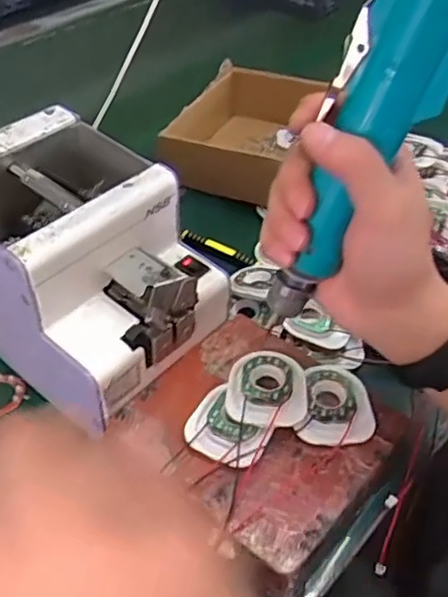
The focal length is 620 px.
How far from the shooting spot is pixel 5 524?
23.4cm

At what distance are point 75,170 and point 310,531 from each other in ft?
0.99

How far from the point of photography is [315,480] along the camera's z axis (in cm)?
36.1

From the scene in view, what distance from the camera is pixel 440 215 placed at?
0.55 metres

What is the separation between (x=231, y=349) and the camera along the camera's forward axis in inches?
17.05

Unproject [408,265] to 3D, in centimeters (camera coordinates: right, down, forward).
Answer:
(9.0, -1.6, 30.4)

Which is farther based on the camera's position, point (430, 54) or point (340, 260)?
point (340, 260)

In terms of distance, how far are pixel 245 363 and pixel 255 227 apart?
0.23m

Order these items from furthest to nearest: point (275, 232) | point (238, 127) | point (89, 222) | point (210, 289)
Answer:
1. point (238, 127)
2. point (210, 289)
3. point (89, 222)
4. point (275, 232)

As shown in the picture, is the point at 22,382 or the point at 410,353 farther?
the point at 22,382

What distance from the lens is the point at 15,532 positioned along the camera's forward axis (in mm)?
232

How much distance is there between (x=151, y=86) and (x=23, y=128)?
53.0 cm

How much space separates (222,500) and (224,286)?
0.468ft

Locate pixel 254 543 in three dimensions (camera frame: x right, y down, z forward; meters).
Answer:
(0.016, 0.131, 0.333)

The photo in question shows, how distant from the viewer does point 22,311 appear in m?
0.38

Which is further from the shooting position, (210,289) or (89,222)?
(210,289)

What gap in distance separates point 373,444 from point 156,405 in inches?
5.38

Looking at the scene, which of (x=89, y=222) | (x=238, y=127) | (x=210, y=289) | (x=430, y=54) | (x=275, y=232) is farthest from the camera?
(x=238, y=127)

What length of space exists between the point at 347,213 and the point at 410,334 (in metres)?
0.07

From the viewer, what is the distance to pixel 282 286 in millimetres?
341

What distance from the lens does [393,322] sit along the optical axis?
31.9 cm

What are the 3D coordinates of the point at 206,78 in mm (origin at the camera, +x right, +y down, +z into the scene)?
(-25, -327, 922)

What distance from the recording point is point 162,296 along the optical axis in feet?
1.26
